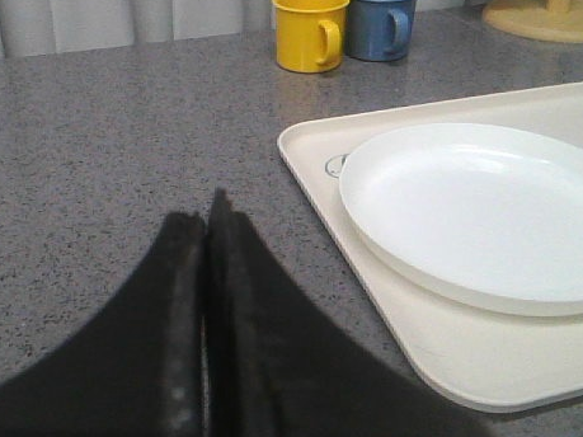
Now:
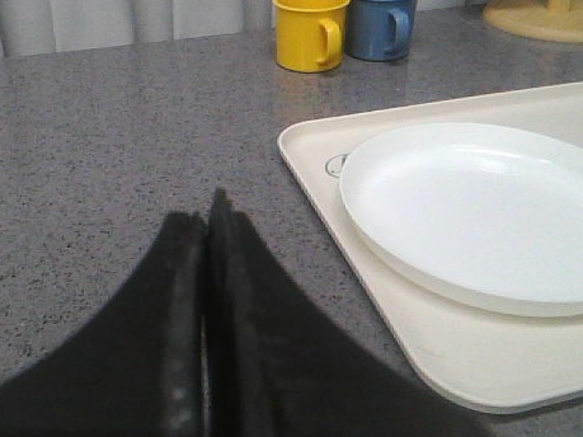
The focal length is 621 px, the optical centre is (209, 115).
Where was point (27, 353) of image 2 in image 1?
[28, 353]
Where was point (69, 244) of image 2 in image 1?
[69, 244]
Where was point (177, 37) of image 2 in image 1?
[177, 38]
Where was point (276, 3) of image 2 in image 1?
[276, 3]
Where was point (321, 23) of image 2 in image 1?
[321, 24]
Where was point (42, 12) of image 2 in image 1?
[42, 12]
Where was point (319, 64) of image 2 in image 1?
[319, 64]
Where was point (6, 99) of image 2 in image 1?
[7, 100]
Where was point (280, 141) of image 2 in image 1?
[279, 142]
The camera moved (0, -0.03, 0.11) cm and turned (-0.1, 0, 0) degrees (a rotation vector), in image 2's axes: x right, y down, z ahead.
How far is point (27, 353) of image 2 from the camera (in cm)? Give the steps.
Match in image 1: (28, 353)
Lens distortion: small
With the camera's turn undone = (28, 353) rotated by (0.1, 0, 0) degrees = (28, 352)
Parallax in x = 28 − 27 = 1 px, too small to triangulate
Depth by eye ≈ 32.5 cm
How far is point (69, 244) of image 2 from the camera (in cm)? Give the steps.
Match in image 1: (69, 244)
Lens distortion: small
With the camera's turn undone = (69, 244) rotated by (0.1, 0, 0) degrees = (69, 243)
Parallax in y = 243 − 244 = -1 px, too small to triangulate
Depth by eye ≈ 40.4 cm
